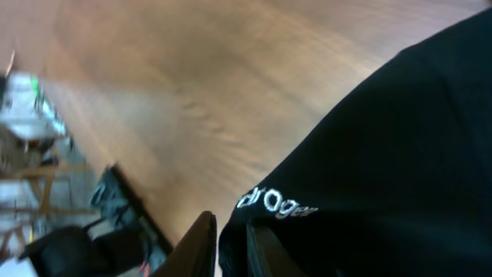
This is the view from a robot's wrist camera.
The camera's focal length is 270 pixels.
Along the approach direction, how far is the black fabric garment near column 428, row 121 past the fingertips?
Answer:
13.7 centimetres
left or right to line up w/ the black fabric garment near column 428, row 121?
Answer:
right
